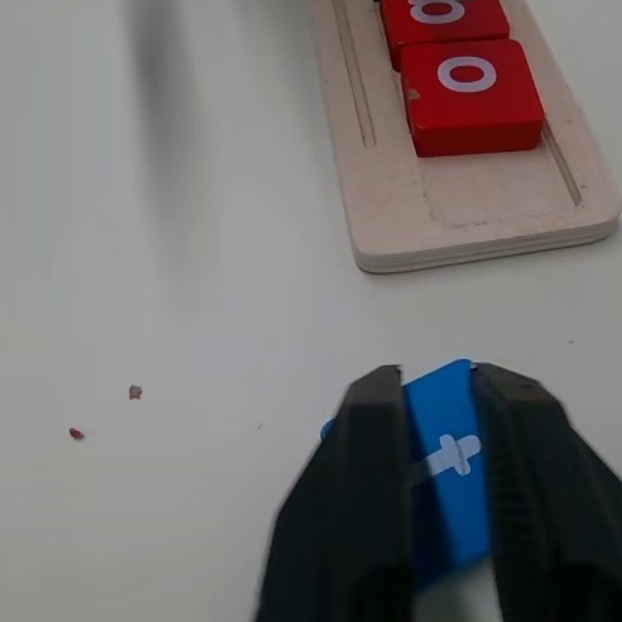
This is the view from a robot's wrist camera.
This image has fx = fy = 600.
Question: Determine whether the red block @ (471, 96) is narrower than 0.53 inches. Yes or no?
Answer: No.

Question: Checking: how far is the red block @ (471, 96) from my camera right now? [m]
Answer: 0.14 meters.

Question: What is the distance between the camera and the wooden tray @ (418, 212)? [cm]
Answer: 14 centimeters.

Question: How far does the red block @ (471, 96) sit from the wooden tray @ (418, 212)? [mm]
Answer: 33 millimeters.

